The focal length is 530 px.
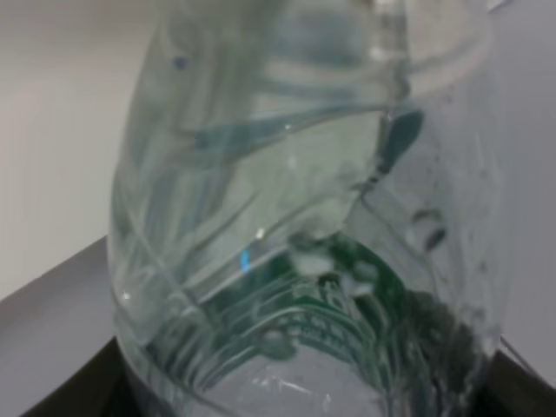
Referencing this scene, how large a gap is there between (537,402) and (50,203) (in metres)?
0.251

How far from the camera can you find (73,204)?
0.939 ft

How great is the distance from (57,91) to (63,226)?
0.297ft

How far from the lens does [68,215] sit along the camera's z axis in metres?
0.291

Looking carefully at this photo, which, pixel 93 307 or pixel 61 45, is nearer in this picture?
pixel 61 45

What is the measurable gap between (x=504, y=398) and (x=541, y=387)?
0.038 ft

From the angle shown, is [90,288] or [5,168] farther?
[90,288]

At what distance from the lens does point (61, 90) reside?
232mm

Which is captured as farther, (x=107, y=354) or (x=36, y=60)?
(x=36, y=60)

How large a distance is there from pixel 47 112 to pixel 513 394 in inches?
8.46

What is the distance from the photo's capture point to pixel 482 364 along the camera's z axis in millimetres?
104

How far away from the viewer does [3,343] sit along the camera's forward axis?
1.020 ft

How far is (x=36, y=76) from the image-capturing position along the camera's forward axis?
218 millimetres

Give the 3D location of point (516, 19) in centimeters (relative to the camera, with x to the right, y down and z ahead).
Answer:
(20.9, -16.7, 47.3)

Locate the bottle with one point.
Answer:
(305, 218)

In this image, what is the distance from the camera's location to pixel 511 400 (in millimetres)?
91

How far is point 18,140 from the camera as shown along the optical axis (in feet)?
0.764

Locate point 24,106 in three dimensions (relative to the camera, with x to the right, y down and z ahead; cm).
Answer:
(-10.7, -4.3, 22.3)
